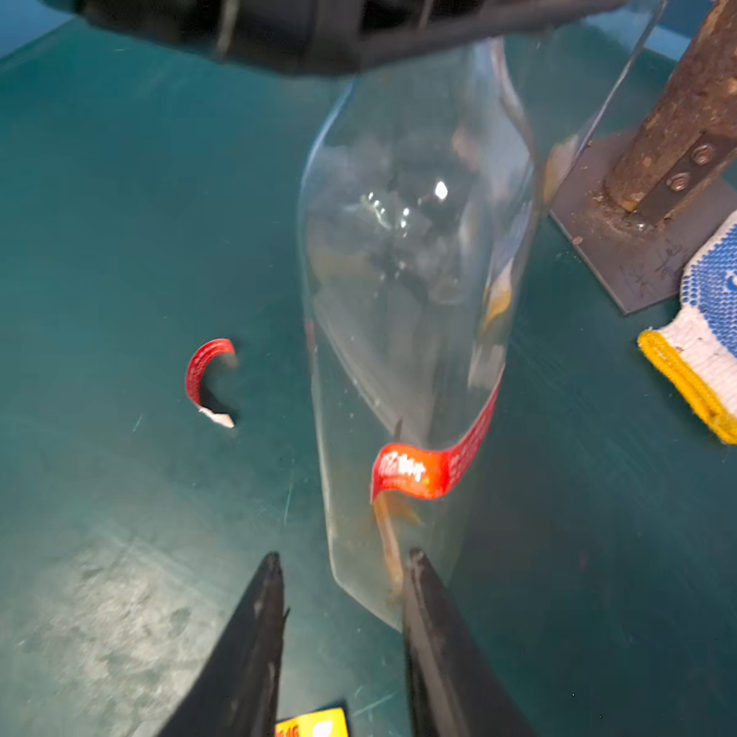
To be in line with the small curled red sticker at (213, 349), the fingertips should slide 8.6cm to the left.
Along where the gripper points, the separation between its tips and the small curled red sticker at (213, 349) is 19.0cm.
